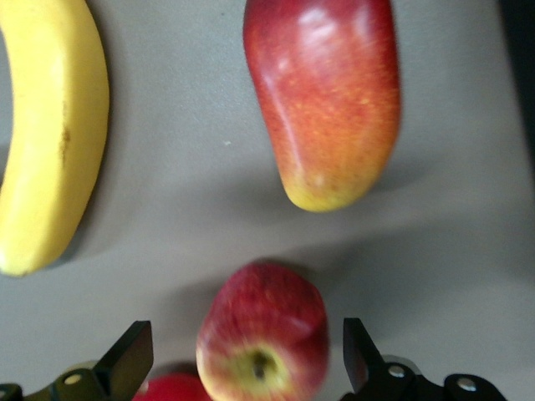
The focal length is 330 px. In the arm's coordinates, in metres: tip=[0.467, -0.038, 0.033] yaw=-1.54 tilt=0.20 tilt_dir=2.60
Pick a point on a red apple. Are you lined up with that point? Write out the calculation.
Red apple: at (262, 340)
Where the gripper would land: (249, 326)
Gap right in the picture ≈ 0.008 m
Gap up in the picture ≈ 0.004 m
Picture right, in the arm's axes = (cos(yaw), sin(yaw)) = (cos(-1.54), sin(-1.54)) = (0.031, -1.000)
Picture up, in the arm's axes = (-sin(yaw), cos(yaw)) = (1.000, 0.031)
Move = gap right × picture right + gap up × picture up = 0.008 × (0.031, -1.000) + 0.004 × (1.000, 0.031) = (0.004, -0.008) m
Target = tip + move = (0.467, -0.038) + (0.004, -0.008) = (0.471, -0.046) m
Length of the move = √(0.004² + (-0.008)²) = 0.009 m
Lined up (within 0.02 m)? 0.009 < 0.02, so yes
